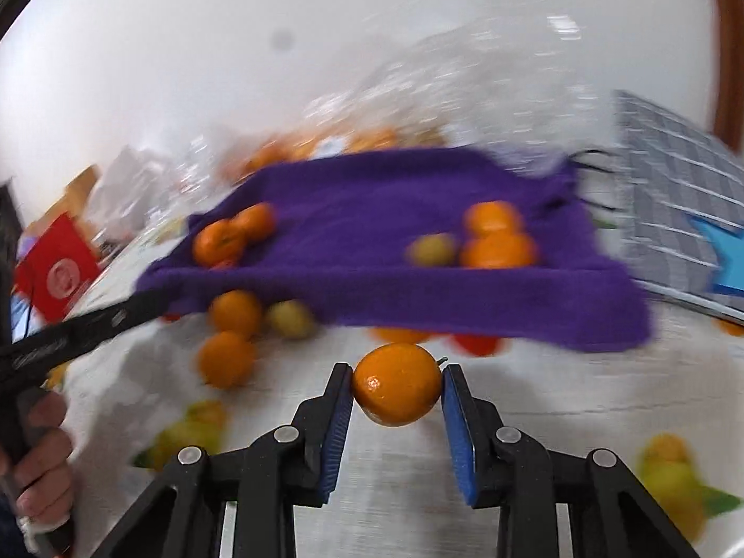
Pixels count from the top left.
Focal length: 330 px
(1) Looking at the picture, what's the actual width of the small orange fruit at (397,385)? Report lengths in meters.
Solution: Approximately 0.03 m.
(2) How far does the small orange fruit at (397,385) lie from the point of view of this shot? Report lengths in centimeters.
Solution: Approximately 10 cm.
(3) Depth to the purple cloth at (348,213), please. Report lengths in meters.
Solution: Approximately 0.30 m.
